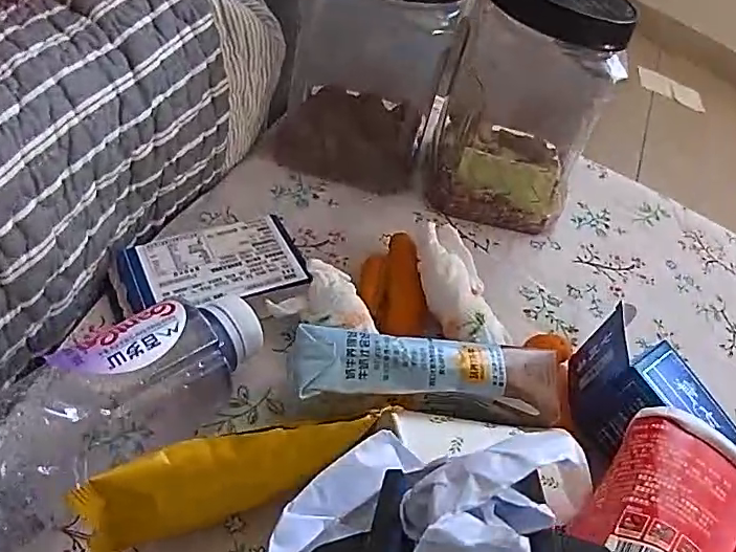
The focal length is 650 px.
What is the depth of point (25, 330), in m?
0.250
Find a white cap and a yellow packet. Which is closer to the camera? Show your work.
White cap: pixel (232, 314), depth ≈ 27.4 cm
Yellow packet: pixel (192, 484), depth ≈ 20.3 cm
Compare the depths: 20.3 < 27.4
Closer to the camera: yellow packet
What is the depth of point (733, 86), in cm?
161.1
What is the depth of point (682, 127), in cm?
128.6
